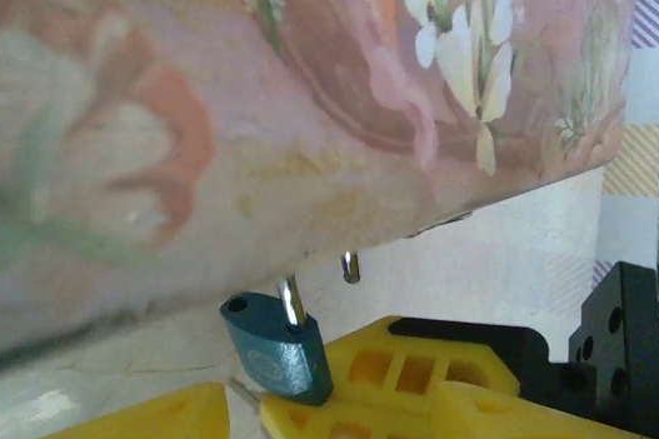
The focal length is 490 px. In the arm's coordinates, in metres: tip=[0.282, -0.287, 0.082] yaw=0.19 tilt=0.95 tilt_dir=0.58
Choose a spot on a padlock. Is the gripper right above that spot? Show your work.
Padlock: pixel (275, 338)
Where the gripper would land: (142, 334)
Gap right in the picture: about 0.005 m
Gap up in the picture: about 0.008 m
Picture right, in the arm's axes = (cos(yaw), sin(yaw)) = (cos(0.19), sin(0.19)) = (0.982, 0.189)
Picture up, in the arm's axes = (-sin(yaw), cos(yaw)) = (-0.189, 0.982)
Move = gap right * picture right + gap up * picture up = 0.005 * (0.982, 0.189) + 0.008 * (-0.189, 0.982) = (0.003, 0.009) m
New position = tip + move = (0.282, -0.287) + (0.003, 0.009) = (0.285, -0.278) m
Distance to move = sqrt(0.003^2 + 0.009^2) = 0.009 m
Lined up (within 0.02 m)? 0.009 < 0.02, so yes
